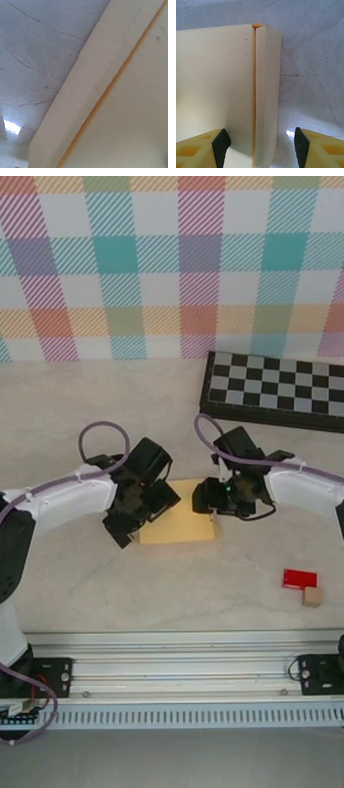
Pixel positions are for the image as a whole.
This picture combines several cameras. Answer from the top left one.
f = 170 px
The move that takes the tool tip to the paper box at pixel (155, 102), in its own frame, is 3.3 cm right, 3.6 cm up and 0.3 cm forward.
